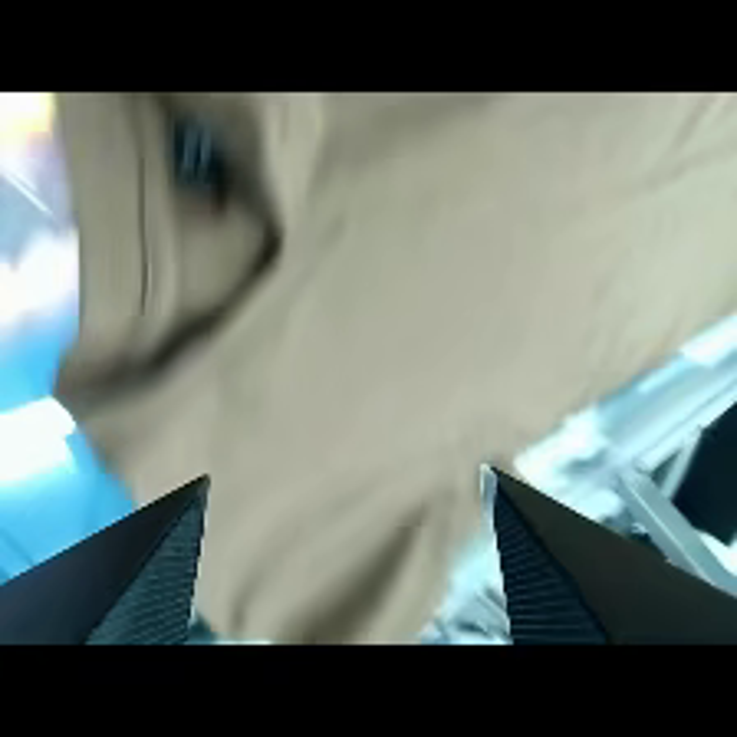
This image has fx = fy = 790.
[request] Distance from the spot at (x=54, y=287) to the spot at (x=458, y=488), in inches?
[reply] approximately 12.5in
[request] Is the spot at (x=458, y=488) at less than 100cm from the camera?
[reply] yes
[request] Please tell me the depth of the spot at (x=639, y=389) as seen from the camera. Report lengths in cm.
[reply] approximately 61.1cm
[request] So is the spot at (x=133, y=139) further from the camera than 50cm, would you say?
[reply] no
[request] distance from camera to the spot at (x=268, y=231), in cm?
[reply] approximately 28.3cm
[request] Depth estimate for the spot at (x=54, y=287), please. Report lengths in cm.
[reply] approximately 23.9cm
